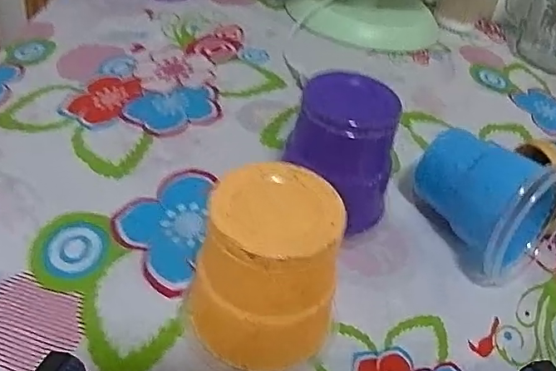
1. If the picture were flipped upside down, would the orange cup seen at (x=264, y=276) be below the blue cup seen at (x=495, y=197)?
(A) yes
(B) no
(B)
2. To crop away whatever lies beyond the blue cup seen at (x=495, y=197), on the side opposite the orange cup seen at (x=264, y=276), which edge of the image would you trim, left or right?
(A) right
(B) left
(A)
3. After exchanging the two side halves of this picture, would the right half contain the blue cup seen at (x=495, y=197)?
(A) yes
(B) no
(B)
